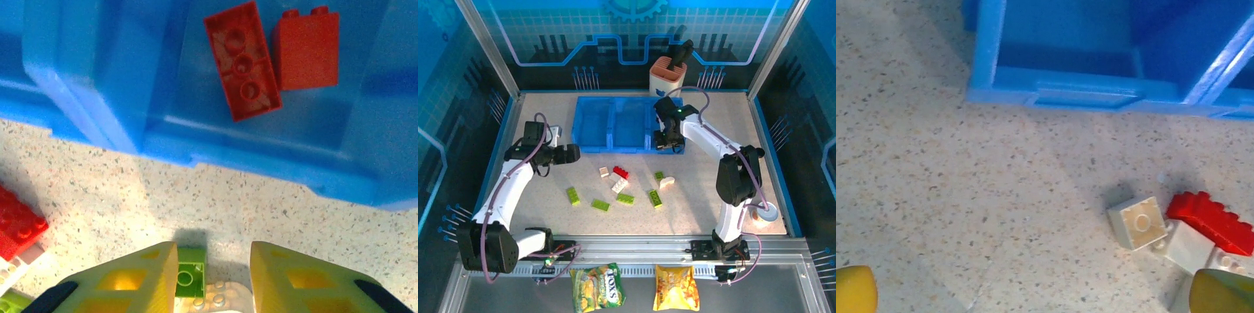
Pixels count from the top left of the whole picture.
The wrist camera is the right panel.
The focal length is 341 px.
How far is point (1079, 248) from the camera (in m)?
0.26
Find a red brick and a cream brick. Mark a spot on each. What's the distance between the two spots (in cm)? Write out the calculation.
Red brick: at (1209, 224), depth ≈ 25.5 cm
Cream brick: at (1138, 221), depth ≈ 25.0 cm
Offset across the image ≈ 5.7 cm
Depth offset = 25.5 − 25.0 = 0.5 cm
Total distance = √(offset across the image² + depth offset²) = √(5.7² + 0.5²) = 5.7 cm
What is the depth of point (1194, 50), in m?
0.22
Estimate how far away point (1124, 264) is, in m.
0.27
